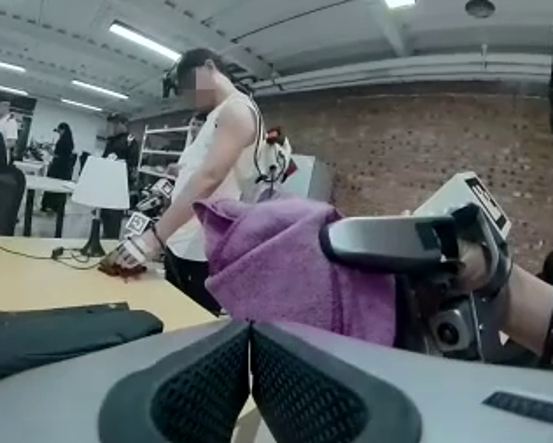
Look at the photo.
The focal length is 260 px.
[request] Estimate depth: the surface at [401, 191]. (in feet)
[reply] 8.4ft
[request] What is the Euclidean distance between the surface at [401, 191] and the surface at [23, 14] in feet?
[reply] 17.3ft
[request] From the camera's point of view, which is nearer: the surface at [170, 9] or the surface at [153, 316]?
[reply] the surface at [153, 316]
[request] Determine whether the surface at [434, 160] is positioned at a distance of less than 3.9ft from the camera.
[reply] no
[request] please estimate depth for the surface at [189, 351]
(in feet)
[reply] 0.3ft
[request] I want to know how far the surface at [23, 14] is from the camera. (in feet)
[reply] 6.4ft
